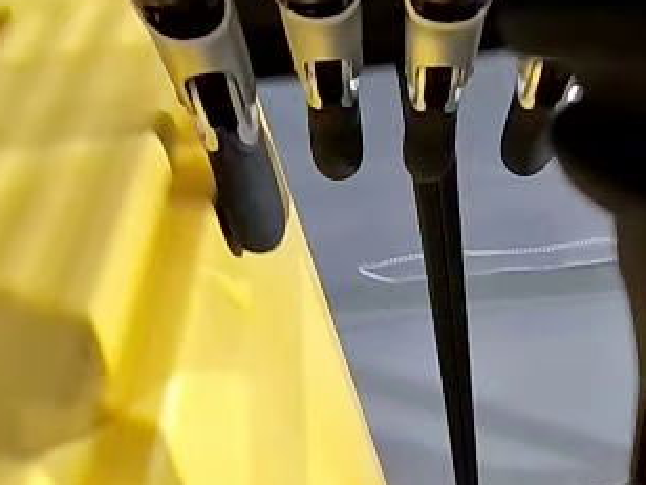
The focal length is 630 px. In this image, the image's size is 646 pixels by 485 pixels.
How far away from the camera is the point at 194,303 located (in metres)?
0.131

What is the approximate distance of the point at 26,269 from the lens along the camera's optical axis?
12.7 centimetres

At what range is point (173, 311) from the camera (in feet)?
0.418

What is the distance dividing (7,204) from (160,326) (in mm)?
45

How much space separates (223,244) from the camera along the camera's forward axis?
0.478 feet

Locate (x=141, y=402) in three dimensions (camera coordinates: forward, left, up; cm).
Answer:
(11.2, 3.1, -2.8)

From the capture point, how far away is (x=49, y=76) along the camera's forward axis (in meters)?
0.180

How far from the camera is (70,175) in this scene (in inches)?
5.84

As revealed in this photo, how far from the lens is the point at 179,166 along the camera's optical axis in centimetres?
15.6

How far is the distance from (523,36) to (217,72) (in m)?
0.065

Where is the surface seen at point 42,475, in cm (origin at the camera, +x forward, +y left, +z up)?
(9.7, 4.1, -3.5)

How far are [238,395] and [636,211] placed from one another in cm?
12.1

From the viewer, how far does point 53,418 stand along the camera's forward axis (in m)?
0.104

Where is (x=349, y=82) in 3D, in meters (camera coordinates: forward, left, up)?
(0.141, -0.006, 0.033)

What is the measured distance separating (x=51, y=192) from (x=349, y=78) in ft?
0.220

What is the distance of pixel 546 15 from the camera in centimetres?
6.8

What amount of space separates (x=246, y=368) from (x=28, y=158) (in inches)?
2.78

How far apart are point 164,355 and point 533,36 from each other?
0.276 feet
